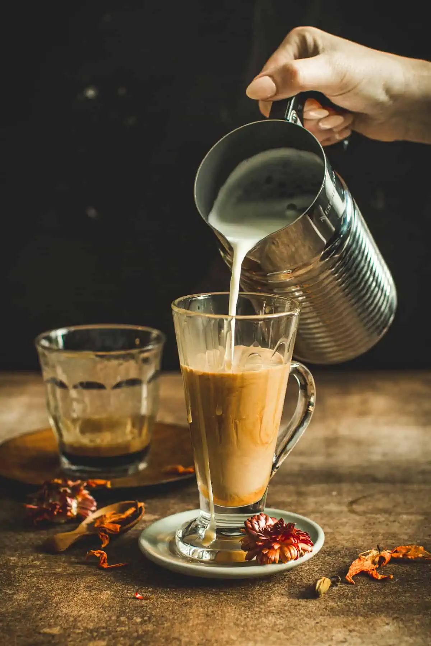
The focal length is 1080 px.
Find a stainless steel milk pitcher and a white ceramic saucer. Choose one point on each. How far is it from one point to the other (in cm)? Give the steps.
Stainless steel milk pitcher: pixel (309, 242), depth: about 60.5 cm
White ceramic saucer: pixel (172, 561), depth: about 56.3 cm
Gap across the image: about 18.4 cm
Depth gap = 60.5 - 56.3 = 4.2 cm
Distance = sqrt(gap across the image^2 + depth gap^2) = sqrt(18.4^2 + 4.2^2) = 18.9 cm
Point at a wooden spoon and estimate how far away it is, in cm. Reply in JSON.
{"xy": [89, 528], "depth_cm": 62.8}
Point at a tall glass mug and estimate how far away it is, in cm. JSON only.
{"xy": [236, 409], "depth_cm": 57.8}
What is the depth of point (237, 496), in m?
0.592
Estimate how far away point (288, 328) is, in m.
0.593
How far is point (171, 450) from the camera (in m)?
0.755
